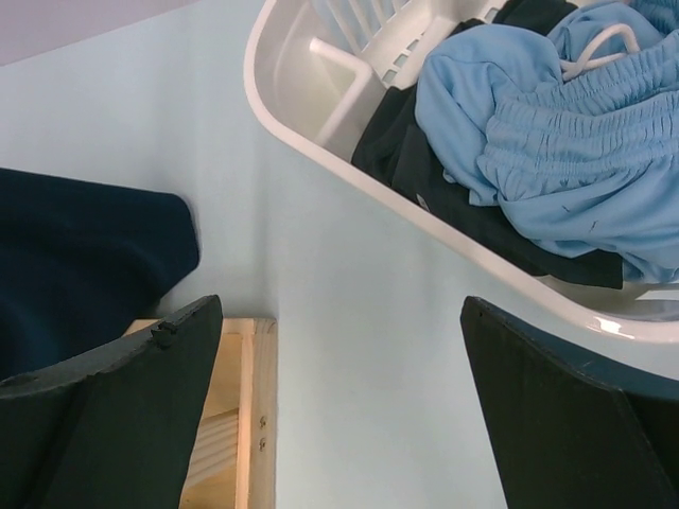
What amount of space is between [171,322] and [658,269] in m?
0.335

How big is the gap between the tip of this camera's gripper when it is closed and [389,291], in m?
0.287

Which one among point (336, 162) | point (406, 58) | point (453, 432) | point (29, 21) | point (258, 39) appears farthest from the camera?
point (29, 21)

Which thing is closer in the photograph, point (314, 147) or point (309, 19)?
point (314, 147)

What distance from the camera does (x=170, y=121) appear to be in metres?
0.570

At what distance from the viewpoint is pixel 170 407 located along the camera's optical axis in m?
0.106

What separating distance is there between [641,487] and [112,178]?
0.663m

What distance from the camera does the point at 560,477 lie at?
0.083 meters

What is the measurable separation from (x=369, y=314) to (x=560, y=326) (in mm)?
181

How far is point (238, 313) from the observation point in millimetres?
486

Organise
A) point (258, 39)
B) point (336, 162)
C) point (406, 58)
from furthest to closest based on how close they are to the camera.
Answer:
point (406, 58), point (258, 39), point (336, 162)

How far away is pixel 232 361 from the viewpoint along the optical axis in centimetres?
47.7

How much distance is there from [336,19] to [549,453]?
1.350 ft

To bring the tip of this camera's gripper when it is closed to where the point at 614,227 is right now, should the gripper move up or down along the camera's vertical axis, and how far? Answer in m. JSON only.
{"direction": "up", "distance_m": 0.037}

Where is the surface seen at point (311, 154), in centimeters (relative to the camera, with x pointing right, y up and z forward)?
(-2.4, 7.5, 30.2)

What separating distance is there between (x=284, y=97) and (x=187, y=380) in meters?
0.301

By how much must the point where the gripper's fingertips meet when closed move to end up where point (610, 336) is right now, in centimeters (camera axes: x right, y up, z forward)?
(14.7, -2.7, 7.6)

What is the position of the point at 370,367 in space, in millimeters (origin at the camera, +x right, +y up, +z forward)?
(27, -113, 425)

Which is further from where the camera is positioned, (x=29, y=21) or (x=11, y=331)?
(x=29, y=21)

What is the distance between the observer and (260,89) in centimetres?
33.4

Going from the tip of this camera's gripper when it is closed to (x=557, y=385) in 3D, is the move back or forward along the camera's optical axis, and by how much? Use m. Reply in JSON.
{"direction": "back", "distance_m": 0.066}

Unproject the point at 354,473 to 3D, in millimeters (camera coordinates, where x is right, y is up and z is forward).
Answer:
(11, -217, 413)

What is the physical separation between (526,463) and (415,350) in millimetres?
320

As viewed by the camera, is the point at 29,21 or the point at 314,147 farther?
the point at 29,21

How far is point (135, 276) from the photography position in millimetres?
447

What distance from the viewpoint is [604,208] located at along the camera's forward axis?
27.5 cm

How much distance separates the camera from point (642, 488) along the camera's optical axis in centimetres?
6.4
